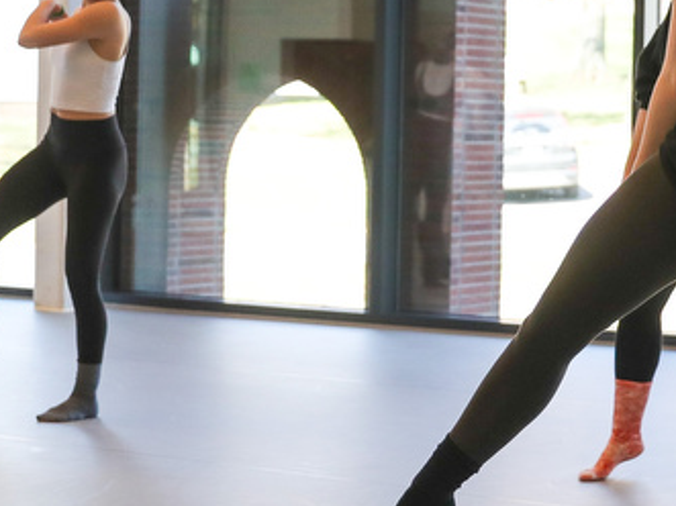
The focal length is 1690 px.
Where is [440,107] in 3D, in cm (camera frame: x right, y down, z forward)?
(44, -63, 730)

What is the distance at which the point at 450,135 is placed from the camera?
729cm

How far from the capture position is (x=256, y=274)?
7.73 m

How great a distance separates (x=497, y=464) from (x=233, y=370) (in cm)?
178

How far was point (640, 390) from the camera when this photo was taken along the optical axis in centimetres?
415

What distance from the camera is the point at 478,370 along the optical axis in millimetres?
5998

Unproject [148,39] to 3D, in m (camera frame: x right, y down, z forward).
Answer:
(-0.90, -1.01, 7.99)

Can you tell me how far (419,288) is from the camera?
7.40m

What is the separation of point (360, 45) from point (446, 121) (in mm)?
525

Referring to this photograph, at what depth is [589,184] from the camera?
7.06m

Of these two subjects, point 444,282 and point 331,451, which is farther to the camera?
point 444,282

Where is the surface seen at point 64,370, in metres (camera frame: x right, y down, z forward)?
(-0.92, 0.39, 5.74)

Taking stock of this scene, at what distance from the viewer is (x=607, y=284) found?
250cm

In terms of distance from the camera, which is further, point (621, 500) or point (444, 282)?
point (444, 282)

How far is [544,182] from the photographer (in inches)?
281

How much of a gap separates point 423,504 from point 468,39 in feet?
15.9

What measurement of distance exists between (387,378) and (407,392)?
0.32 meters

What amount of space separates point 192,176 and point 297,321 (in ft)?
2.92

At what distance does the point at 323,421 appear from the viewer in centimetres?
488

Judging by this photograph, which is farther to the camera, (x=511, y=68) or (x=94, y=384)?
(x=511, y=68)

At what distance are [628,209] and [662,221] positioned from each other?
63 millimetres

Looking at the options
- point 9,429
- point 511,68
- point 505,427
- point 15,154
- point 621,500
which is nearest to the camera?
point 505,427

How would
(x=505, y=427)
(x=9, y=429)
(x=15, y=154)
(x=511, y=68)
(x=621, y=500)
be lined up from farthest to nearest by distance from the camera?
(x=15, y=154) > (x=511, y=68) > (x=9, y=429) > (x=621, y=500) > (x=505, y=427)
